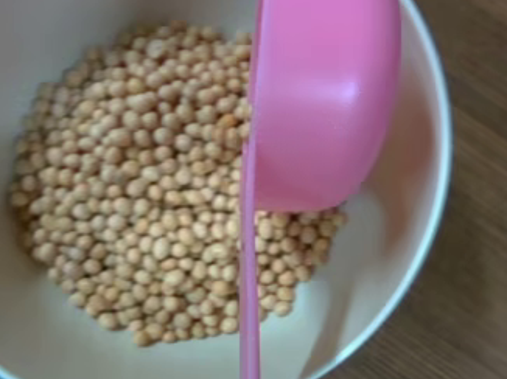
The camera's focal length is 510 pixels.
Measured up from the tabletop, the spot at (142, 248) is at 6 cm.
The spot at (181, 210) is 6 cm above the tabletop.
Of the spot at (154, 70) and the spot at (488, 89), the spot at (154, 70) is higher.
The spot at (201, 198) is 6 cm above the tabletop.
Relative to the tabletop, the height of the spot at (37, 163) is 6 cm.
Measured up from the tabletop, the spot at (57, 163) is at 6 cm.
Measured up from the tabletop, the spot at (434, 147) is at 10 cm.
